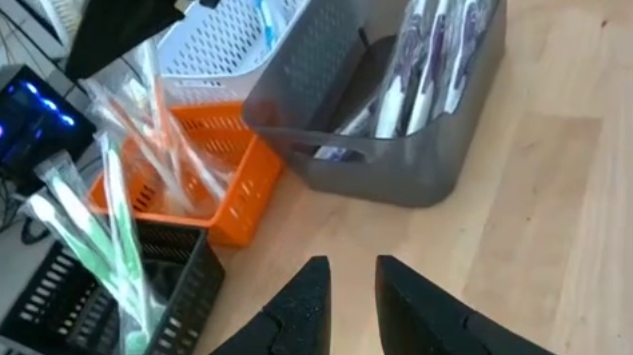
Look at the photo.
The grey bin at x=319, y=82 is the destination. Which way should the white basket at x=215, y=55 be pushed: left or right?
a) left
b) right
b
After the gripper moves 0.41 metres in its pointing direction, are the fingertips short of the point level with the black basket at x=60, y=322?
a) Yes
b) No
b
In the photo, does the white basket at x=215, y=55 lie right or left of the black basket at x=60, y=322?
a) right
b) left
a
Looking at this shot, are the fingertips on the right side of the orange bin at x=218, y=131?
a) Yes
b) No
a
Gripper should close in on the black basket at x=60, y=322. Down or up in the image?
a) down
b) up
a
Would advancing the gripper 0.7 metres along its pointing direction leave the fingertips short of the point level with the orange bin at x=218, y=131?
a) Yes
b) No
b
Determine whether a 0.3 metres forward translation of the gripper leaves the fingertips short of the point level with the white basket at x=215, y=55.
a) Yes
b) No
a
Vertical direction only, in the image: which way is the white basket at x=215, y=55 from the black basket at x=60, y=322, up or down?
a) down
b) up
b
